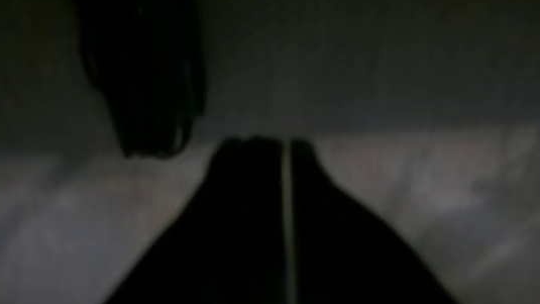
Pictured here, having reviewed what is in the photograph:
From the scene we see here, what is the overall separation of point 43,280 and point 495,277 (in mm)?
777

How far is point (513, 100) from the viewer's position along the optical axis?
2.307ft

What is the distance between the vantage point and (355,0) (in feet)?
2.02

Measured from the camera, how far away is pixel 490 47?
0.66 metres

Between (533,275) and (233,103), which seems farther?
(533,275)

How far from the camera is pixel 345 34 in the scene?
64.1 centimetres

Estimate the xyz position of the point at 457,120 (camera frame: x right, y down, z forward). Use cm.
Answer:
(24.2, -3.9, 71.9)

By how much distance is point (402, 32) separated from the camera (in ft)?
2.10

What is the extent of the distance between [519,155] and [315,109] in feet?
0.98

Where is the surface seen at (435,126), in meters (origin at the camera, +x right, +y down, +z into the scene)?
(0.216, -0.031, 0.725)

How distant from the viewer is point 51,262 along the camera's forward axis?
0.90 meters

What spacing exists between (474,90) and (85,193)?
551 mm

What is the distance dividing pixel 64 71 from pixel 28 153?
148mm

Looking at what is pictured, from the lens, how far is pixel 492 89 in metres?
0.69

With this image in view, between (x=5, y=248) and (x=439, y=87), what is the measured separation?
699 mm

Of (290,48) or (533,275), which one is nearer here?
(290,48)

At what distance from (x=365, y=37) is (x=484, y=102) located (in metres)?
0.19

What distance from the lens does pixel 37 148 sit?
0.76 meters

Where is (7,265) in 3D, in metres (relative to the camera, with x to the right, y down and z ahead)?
(-0.432, 0.188, 0.905)

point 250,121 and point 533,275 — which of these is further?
point 533,275

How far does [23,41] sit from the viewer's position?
2.166 ft
